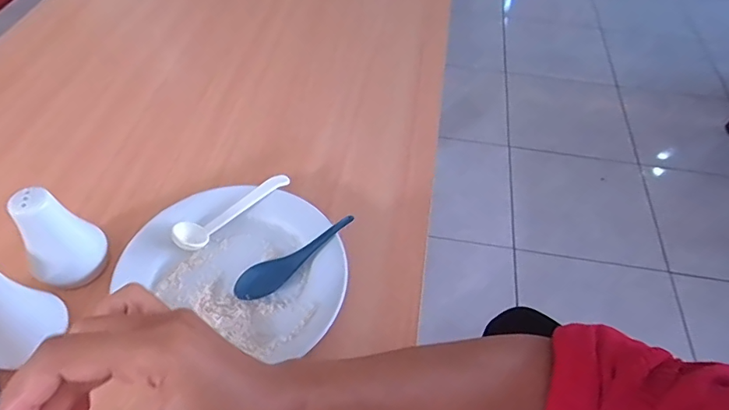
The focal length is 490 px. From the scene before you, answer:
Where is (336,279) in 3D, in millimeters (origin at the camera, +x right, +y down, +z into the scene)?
(-20, 53, 353)

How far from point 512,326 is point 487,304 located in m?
0.51

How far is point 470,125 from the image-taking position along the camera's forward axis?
5.497ft

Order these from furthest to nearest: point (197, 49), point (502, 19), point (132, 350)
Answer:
point (502, 19)
point (197, 49)
point (132, 350)

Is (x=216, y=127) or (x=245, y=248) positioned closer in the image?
(x=245, y=248)

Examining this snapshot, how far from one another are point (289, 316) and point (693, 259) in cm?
132.1

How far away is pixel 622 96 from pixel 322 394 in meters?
1.86

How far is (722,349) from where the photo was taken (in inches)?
47.52

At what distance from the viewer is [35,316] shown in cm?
29.8

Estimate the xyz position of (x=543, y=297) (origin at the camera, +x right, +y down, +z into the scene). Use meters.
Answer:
(0.451, 0.233, 1.246)

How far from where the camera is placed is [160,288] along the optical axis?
351 mm

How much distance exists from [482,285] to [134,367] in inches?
43.08

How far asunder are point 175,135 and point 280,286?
0.656 feet

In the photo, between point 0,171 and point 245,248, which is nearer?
point 245,248

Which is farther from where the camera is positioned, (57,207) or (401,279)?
(401,279)

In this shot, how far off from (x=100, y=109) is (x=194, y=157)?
0.11 metres

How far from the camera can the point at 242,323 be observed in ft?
1.10

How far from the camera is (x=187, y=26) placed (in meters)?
0.56

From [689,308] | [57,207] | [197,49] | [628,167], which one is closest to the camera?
[57,207]

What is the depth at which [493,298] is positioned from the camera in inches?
47.34

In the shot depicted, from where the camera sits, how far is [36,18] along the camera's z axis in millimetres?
618

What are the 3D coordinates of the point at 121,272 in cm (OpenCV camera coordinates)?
(-17.2, 4.8, 34.9)

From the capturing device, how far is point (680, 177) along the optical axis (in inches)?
58.05
